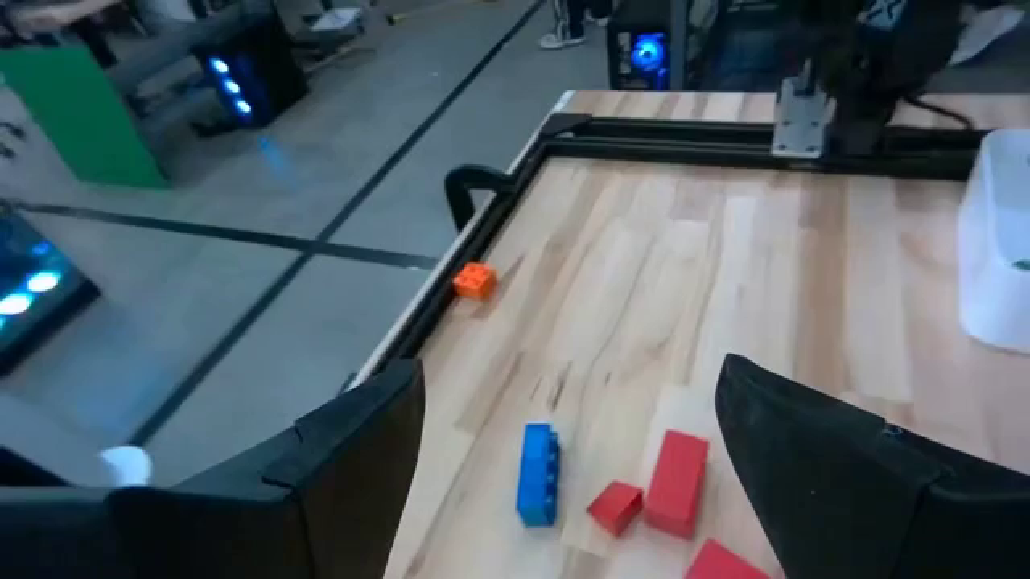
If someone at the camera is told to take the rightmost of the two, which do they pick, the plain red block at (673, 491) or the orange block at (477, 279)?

the plain red block

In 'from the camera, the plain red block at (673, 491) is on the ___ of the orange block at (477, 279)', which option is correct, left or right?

right

